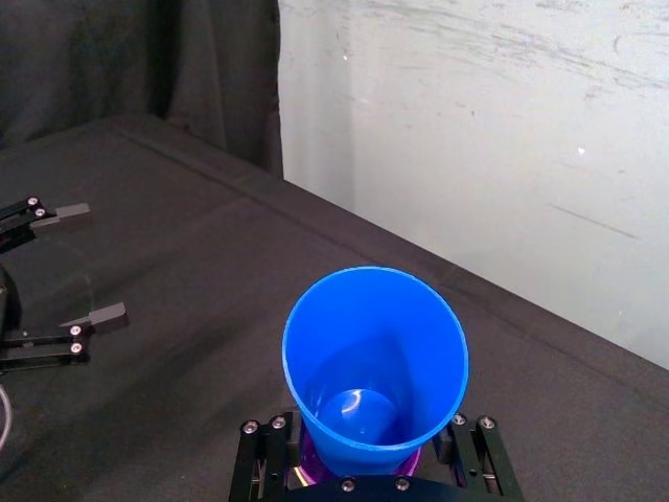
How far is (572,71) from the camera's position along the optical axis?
495 millimetres

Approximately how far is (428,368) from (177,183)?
0.45 m

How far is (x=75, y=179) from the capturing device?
521 mm

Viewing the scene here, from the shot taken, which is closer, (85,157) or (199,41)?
(85,157)

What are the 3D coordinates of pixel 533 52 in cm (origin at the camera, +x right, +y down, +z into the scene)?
(24.5, -25.7, 51.3)

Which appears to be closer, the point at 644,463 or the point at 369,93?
the point at 644,463

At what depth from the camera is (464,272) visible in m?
0.41

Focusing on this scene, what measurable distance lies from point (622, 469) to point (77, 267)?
0.49 m

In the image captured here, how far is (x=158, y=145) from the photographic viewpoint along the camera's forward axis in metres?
0.59

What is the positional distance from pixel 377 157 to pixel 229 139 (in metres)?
0.28

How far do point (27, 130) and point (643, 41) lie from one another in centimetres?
79.6

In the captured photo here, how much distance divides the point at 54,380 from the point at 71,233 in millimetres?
189

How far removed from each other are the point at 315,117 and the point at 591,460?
28.15 inches

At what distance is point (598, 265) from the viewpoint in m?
0.59

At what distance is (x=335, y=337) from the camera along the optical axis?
6.93 inches

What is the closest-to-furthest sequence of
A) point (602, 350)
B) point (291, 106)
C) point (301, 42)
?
point (602, 350)
point (301, 42)
point (291, 106)

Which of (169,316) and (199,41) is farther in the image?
(199,41)

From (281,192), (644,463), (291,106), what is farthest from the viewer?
(291,106)

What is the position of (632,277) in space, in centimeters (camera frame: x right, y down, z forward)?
(41.2, 2.8, 57.1)

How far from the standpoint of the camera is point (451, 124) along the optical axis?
0.64 metres

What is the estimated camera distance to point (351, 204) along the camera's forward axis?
0.88 meters

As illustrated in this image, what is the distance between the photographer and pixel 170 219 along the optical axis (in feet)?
1.53

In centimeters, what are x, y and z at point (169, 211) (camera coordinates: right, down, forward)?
(-19.6, -5.3, 47.7)
